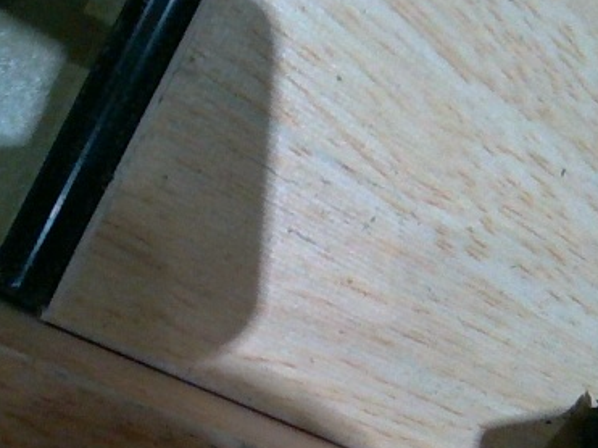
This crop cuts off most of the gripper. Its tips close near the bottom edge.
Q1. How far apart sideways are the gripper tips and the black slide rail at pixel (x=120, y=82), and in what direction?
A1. Around 2.4 cm to the left.

